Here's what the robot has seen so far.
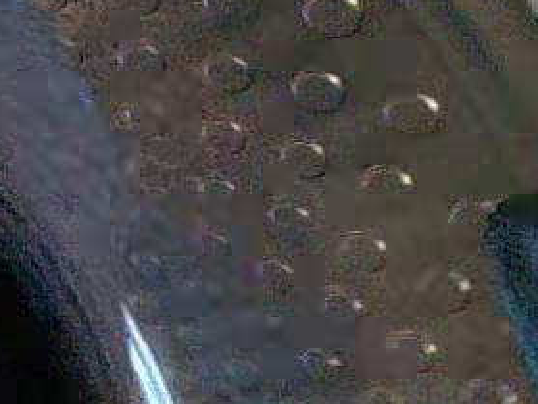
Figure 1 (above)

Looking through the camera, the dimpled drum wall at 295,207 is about 32.1 cm away.
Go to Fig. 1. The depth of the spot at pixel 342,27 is 26.4 cm.
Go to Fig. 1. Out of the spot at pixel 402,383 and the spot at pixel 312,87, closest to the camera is the spot at pixel 312,87.
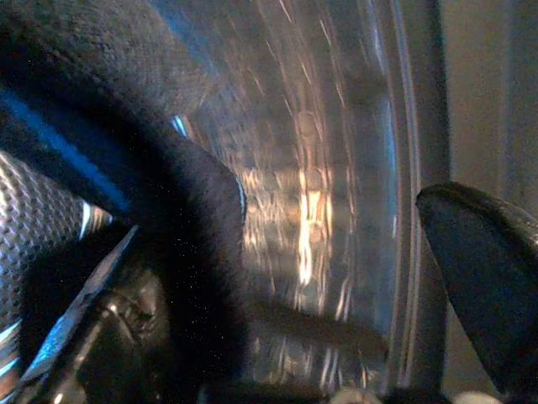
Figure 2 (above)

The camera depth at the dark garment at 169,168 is 6.0 cm.
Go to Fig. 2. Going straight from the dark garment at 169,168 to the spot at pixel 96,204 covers 1.7 cm.
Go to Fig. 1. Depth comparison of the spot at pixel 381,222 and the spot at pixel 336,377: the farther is the spot at pixel 336,377.
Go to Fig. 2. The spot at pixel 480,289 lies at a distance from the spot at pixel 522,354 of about 1.4 cm.
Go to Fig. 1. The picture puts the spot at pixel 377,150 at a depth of 28.6 cm.
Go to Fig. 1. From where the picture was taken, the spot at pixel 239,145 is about 31.7 cm away.
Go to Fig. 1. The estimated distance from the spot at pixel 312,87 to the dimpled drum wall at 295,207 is 5.5 cm.
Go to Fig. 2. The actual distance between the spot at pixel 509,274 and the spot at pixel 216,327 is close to 5.8 cm.
